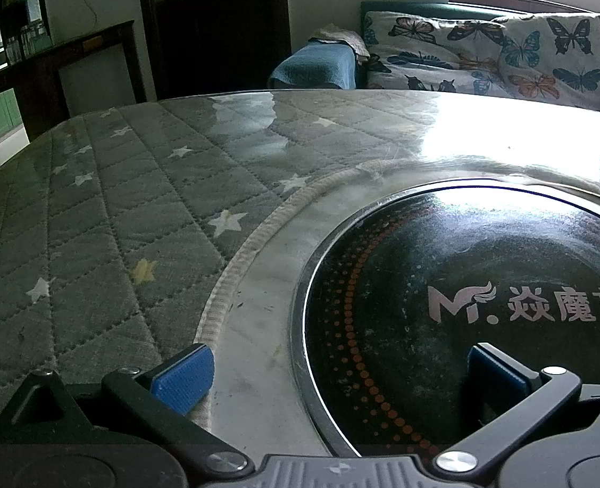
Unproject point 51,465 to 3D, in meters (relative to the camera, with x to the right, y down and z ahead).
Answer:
(-0.048, 0.040, 0.055)

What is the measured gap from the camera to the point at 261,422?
0.458 ft

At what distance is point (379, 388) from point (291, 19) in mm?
1999

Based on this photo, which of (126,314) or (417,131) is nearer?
(126,314)

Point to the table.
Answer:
(90, 219)

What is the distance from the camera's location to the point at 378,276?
19.5 cm

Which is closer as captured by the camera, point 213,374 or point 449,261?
point 213,374

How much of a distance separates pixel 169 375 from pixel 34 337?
0.438 ft

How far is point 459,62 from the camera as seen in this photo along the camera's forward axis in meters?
1.407

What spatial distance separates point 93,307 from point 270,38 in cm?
215.2

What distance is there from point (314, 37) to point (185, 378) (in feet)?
5.666

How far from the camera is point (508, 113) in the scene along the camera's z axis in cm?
37.4

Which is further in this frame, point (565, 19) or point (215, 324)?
point (565, 19)

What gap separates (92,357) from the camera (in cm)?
17.0

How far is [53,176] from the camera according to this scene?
0.363m

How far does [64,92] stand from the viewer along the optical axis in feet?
7.372

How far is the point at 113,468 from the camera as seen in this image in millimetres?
57

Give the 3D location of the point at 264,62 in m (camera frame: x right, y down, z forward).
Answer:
(-0.223, -1.032, 2.100)
